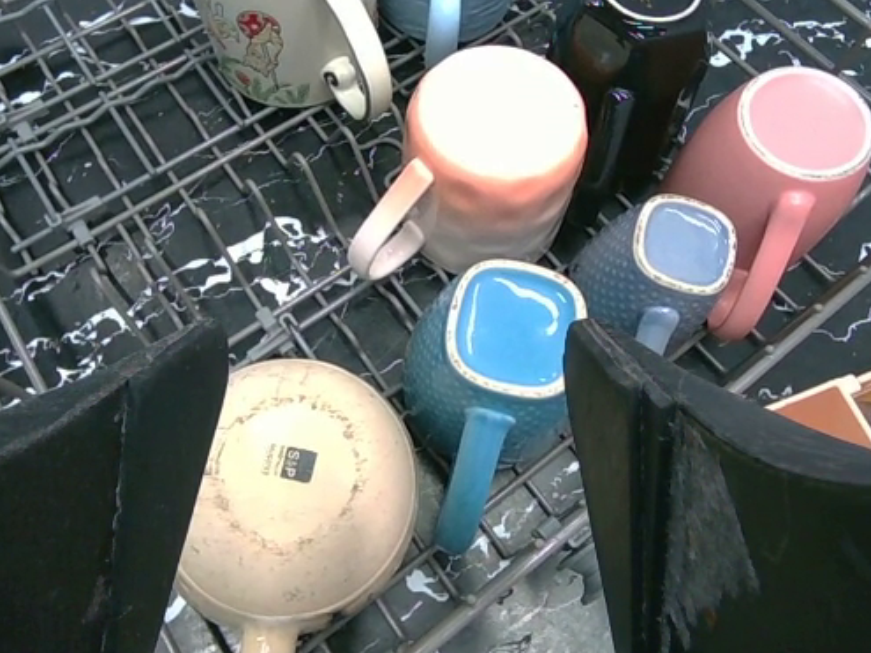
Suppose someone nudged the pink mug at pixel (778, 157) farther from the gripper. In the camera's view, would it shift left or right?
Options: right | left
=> right
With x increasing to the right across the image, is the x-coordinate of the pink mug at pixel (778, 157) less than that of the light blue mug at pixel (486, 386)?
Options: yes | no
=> no
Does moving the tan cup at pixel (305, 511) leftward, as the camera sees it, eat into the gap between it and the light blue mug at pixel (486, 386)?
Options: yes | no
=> no
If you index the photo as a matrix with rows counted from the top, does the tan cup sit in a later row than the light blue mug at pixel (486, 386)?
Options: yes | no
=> yes
